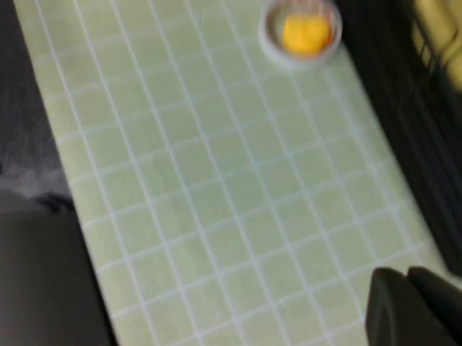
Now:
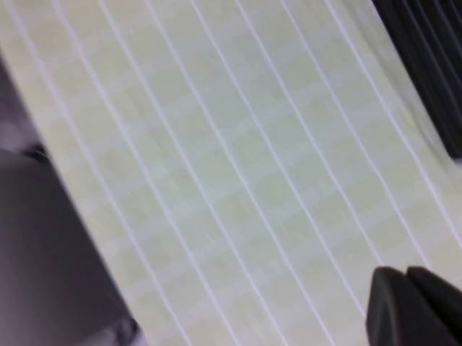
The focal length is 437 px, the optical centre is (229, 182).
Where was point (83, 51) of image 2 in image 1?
[127, 127]
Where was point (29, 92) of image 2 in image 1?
[73, 156]
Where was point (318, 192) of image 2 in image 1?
[325, 287]
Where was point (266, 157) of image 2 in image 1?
[279, 245]
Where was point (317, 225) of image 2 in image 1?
[321, 320]
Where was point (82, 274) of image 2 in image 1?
[78, 333]
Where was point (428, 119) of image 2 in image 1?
[434, 232]
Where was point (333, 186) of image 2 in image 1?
[339, 283]
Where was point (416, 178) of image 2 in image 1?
hidden
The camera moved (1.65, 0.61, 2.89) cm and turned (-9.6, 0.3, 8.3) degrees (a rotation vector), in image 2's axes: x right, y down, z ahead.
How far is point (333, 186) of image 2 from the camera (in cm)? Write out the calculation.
In image 1: (339, 283)
Lens distortion: small
Corrected for the turn = (339, 283) rotated by (9.6, -0.3, -8.3) degrees = (342, 192)
Parallax in x = 342 - 333 = 9 px, too small to triangulate
Depth ~ 43.3 cm
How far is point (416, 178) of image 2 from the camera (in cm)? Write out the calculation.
In image 1: hidden, so can't triangulate
Depth ~ 43.8 cm
